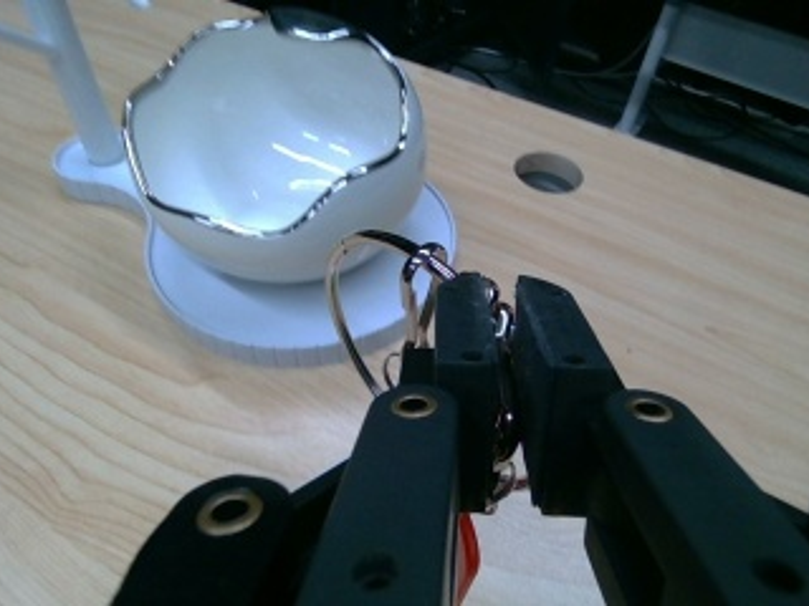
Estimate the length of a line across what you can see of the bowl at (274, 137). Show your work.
Real size ≈ 12.7 cm
Edge pixels: (157, 221), (396, 64)
Size in pixels = √((396 - 157)² + (221 - 64)²) = 286 px
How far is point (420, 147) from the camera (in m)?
0.251
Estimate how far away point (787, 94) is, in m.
1.391
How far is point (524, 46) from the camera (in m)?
1.682
